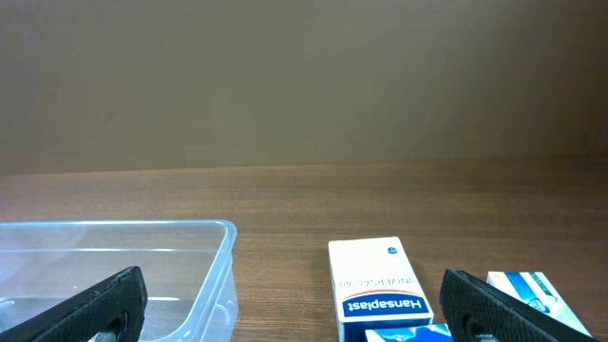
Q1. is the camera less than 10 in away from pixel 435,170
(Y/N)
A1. N

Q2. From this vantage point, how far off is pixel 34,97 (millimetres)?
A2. 605 mm

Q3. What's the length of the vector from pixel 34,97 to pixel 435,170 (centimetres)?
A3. 80 cm

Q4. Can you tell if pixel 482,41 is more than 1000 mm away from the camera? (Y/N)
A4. N

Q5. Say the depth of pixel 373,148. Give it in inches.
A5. 24 in

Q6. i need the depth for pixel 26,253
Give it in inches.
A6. 13 in

